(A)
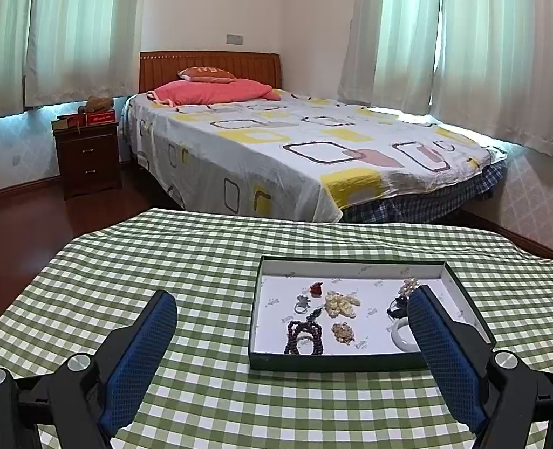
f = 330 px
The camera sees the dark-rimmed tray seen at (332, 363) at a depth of 0.36 m.
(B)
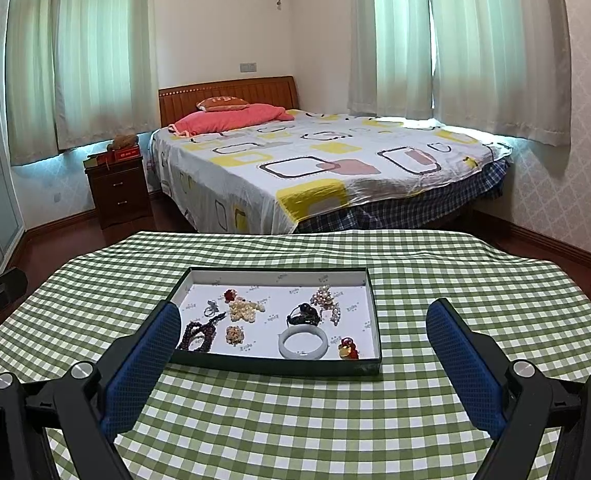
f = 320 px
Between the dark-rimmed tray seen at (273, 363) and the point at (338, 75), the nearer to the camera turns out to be the dark-rimmed tray seen at (273, 363).
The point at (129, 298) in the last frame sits 0.55 m from the camera.
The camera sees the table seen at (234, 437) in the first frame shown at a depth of 0.29 m.
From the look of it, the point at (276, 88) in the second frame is 2.85 m from the camera.
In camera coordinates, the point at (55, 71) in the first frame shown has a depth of 1.75 m.
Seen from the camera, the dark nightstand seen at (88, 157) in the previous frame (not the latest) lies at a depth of 1.93 m.
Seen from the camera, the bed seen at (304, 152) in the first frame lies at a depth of 1.01 m.
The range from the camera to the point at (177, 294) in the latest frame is 0.53 m.
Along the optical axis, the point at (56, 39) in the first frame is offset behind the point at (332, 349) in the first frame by 1.24 m.
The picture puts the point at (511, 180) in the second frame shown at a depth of 1.50 m.
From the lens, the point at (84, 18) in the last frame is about 1.62 m away.
